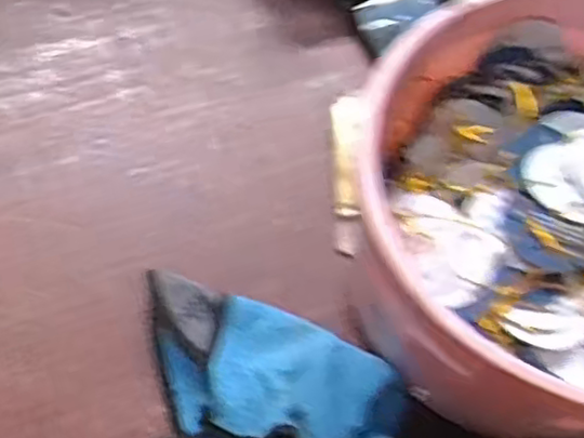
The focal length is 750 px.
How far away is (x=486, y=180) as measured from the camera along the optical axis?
38.5 cm

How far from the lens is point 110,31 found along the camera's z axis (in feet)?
1.78

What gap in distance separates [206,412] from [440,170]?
0.18m

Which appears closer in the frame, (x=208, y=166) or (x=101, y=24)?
(x=208, y=166)

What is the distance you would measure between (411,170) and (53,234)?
0.22 meters

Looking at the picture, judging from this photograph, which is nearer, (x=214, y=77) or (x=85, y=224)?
(x=85, y=224)

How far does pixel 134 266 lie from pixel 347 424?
16.1 centimetres

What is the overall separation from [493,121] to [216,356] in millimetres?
193

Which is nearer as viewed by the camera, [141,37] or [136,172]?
[136,172]

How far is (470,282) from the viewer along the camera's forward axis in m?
0.35

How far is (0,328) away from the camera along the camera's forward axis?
431mm

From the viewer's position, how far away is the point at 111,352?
427 millimetres

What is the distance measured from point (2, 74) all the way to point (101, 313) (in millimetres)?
195

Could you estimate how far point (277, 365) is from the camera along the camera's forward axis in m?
0.41

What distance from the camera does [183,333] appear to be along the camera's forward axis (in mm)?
410

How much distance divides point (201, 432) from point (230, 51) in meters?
0.28

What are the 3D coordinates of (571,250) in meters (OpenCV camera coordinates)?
(0.134, 0.015, 0.363)

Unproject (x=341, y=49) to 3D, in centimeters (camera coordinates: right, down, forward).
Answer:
(3.5, -12.1, 54.0)

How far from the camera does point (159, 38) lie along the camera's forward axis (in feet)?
1.78

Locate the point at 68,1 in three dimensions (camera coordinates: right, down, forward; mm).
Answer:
(-164, -159, 552)

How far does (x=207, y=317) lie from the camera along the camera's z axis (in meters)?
0.42
